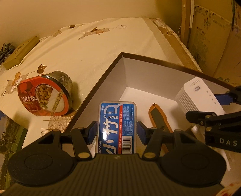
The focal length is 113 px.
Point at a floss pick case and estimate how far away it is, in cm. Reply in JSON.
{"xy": [118, 126], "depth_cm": 14.2}
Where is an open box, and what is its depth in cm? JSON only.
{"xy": [105, 78], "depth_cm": 21.2}
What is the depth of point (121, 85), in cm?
28.7
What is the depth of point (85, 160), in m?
0.06
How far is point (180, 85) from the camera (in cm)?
22.5
